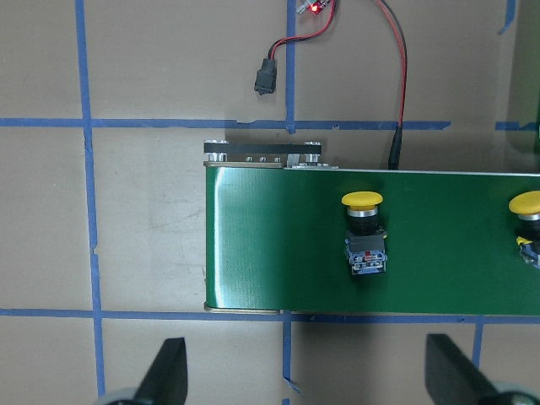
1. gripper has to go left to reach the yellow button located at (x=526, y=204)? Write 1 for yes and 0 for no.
0
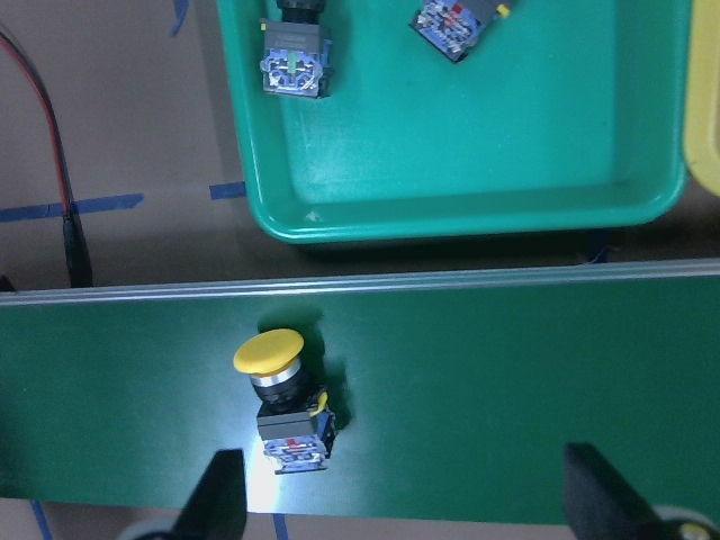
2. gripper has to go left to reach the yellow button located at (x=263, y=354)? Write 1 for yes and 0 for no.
1
